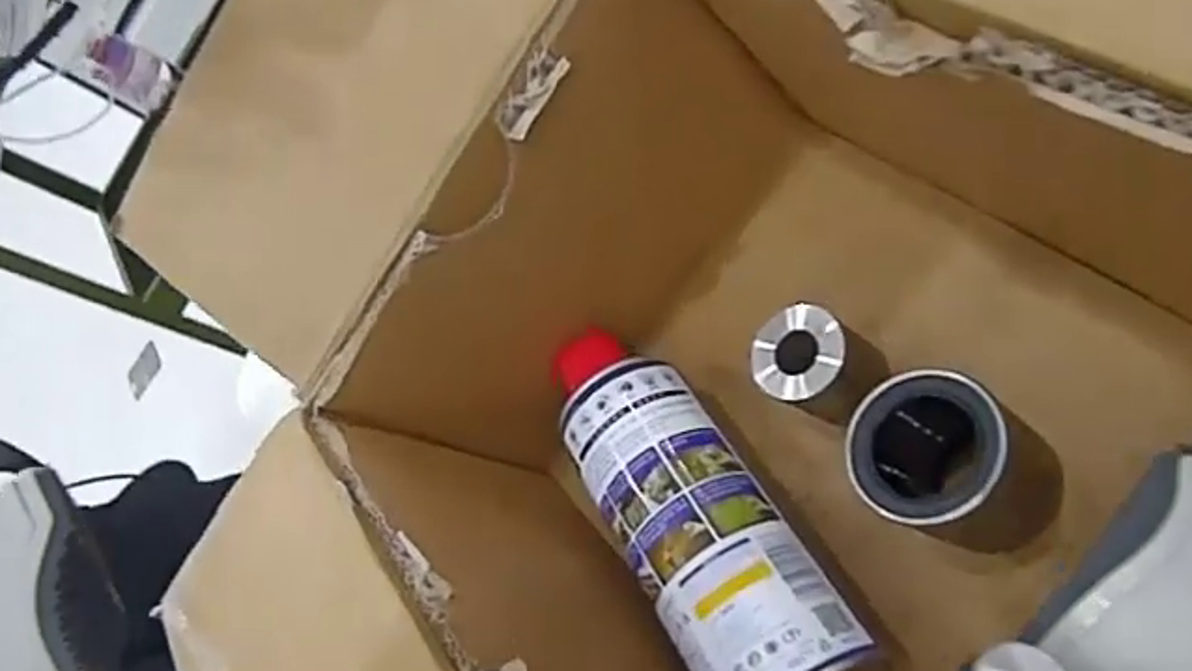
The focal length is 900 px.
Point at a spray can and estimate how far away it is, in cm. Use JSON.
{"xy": [774, 647], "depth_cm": 30.6}
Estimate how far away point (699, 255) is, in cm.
43.3
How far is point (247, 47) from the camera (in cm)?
35.4
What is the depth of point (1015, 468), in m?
0.279
